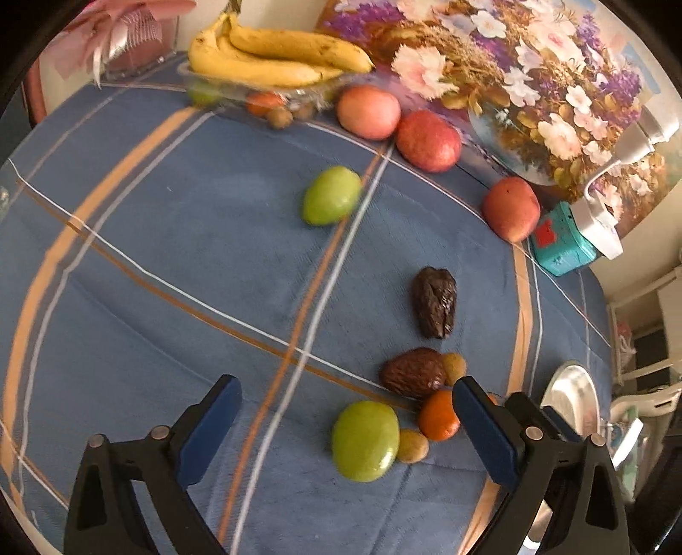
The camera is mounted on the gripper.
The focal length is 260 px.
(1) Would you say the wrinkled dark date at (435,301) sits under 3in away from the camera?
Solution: no
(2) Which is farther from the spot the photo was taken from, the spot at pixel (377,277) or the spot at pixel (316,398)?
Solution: spot at pixel (377,277)
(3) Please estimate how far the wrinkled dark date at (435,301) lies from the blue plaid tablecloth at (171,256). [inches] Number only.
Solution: 7.6
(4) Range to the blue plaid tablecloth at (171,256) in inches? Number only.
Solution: 6.0
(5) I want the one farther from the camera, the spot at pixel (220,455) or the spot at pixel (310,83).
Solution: spot at pixel (310,83)
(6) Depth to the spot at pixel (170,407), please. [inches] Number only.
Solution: 4.9
